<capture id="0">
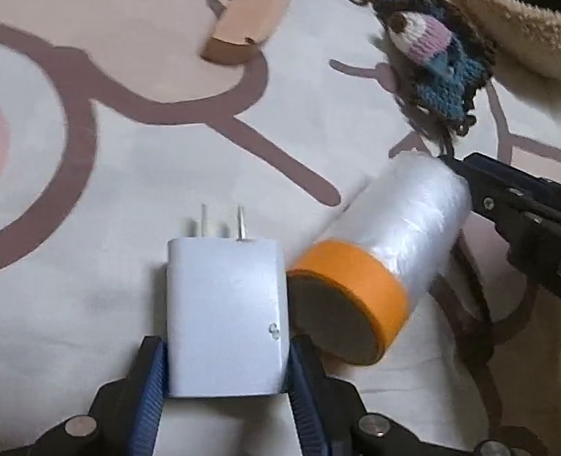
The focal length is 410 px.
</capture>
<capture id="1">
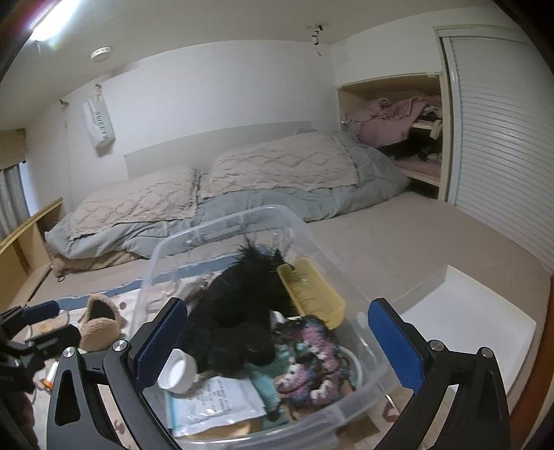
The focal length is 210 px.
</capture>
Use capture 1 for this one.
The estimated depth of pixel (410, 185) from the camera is ninety-six centimetres.
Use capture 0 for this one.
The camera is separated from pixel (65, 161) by twelve centimetres.
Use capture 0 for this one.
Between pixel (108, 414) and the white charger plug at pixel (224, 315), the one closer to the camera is pixel (108, 414).
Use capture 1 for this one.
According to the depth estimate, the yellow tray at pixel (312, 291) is twenty-eight centimetres from the camera.
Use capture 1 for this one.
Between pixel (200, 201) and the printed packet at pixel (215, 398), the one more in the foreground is the printed packet at pixel (215, 398).
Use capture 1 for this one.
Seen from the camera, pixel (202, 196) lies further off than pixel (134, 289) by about twenty-seven centimetres.
